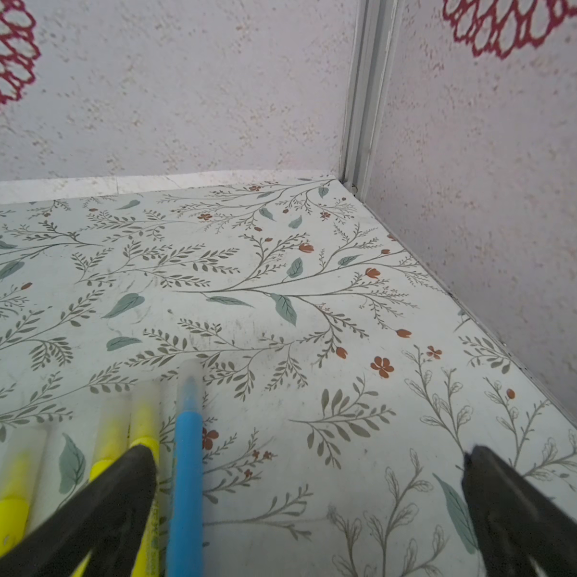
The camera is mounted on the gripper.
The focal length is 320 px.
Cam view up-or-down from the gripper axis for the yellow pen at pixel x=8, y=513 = down
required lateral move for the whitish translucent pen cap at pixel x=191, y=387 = left
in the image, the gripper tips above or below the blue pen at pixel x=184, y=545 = above
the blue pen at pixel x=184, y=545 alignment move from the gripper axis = left: 6 centimetres and down: 7 centimetres
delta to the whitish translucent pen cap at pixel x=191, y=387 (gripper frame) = left: 8 centimetres, down: 6 centimetres and forward: 10 centimetres
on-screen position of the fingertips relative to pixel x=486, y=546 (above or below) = above
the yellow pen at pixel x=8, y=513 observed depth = 15 centimetres
